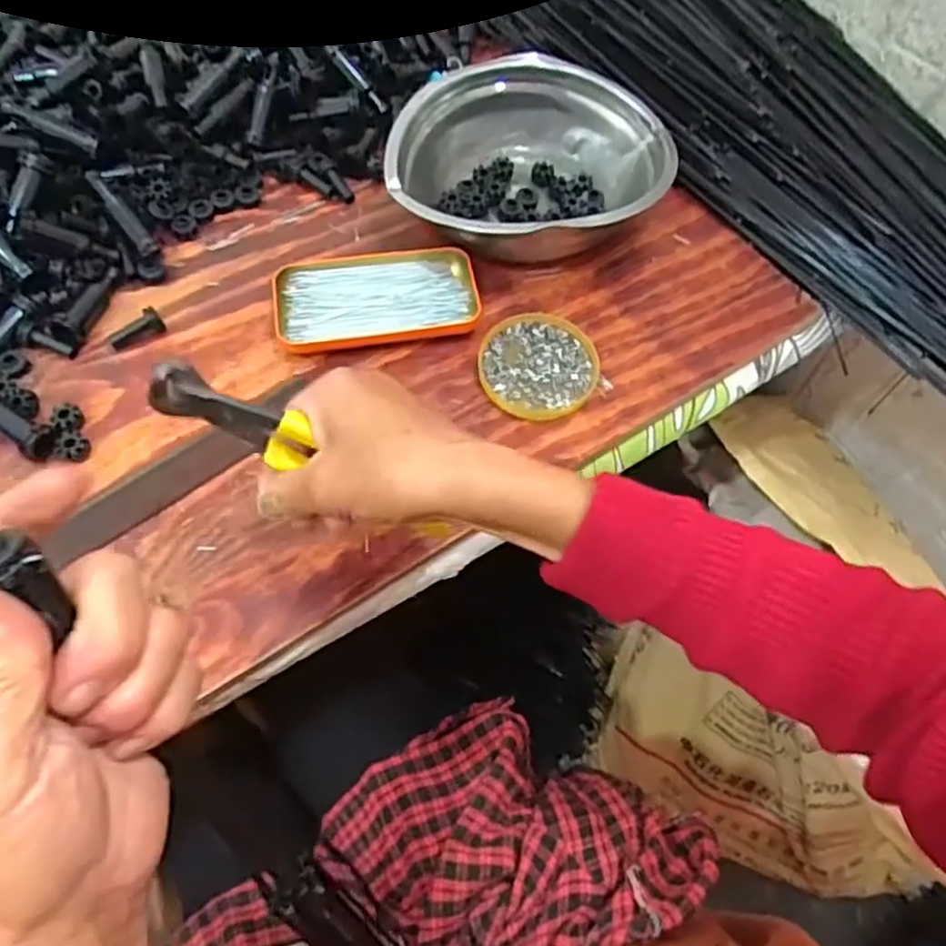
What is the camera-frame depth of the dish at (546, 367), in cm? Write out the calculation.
Opposite edges: (477, 367), (600, 367)
Real size across the view ~ 8.7 cm
Size in the image = 600 - 477 = 123 px
Focal length ~ 730 px
Distance = focal length * real size / size in the image = 730 * 8.7 / 123 = 51.6 cm
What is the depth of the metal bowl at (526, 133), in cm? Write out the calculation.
Opposite edges: (384, 159), (678, 159)
Real size across the view ~ 22.4 cm
Size in the image = 678 - 384 = 294 px
Distance = focal length * real size / size in the image = 730 * 22.4 / 294 = 55.6 cm
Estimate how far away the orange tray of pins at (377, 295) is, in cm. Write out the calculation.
Opposite edges: (274, 314), (478, 287)
Real size across the view ~ 14.9 cm
Size in the image = sqrt((478 - 274)**2 + (314 - 287)**2) = 206 px
Distance = focal length * real size / size in the image = 730 * 14.9 / 206 = 52.8 cm
